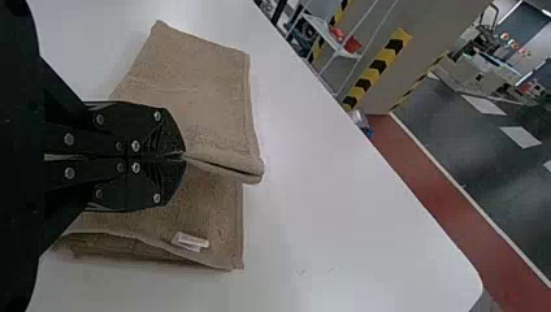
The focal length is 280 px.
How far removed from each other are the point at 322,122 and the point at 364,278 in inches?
11.85

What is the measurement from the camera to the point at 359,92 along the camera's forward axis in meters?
2.452

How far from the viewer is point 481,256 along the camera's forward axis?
1.996 m

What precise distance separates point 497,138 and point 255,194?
5.764 meters

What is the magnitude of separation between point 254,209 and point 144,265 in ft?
0.436

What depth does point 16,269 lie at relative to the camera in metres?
0.097

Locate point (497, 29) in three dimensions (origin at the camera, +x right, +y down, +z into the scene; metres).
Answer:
(6.339, -3.664, 8.157)

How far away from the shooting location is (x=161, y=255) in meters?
0.253

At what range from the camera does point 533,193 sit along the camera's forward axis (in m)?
3.598

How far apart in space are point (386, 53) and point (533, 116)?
850.9 centimetres

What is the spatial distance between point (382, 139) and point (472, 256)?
1140 millimetres

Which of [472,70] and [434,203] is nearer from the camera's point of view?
[434,203]

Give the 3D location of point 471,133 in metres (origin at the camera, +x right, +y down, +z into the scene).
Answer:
(2.880, -0.325, 4.213)

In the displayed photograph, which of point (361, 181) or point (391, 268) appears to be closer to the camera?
point (391, 268)

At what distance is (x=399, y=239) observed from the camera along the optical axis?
0.428 meters

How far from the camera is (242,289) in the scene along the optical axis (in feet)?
0.886

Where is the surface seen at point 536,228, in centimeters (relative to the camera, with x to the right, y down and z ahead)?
(258.5, 74.0, 282.5)

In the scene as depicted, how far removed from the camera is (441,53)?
2574 mm

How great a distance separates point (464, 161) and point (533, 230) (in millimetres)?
888

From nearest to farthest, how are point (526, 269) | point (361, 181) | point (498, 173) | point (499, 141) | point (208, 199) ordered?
point (208, 199) → point (361, 181) → point (526, 269) → point (498, 173) → point (499, 141)

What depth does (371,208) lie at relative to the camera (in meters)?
0.447

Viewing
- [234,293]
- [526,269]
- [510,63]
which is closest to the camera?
[234,293]

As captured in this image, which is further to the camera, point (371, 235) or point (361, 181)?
point (361, 181)
